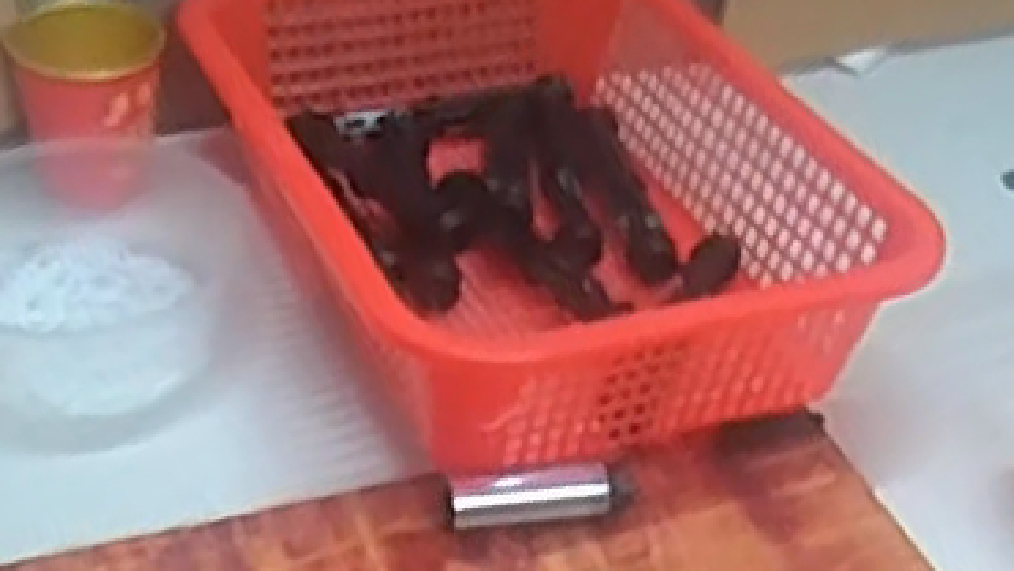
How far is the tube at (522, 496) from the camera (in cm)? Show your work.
Edge pixels: (448, 504), (616, 488)
Physical size ≈ 6.7 cm
Size in the image = √((616 − 448)² + (504 − 488)²) = 169 px
Focal length ≈ 1630 px
Depth = focal length × physical size / size in the image = 1630 × 6.7 / 169 = 64.6 cm
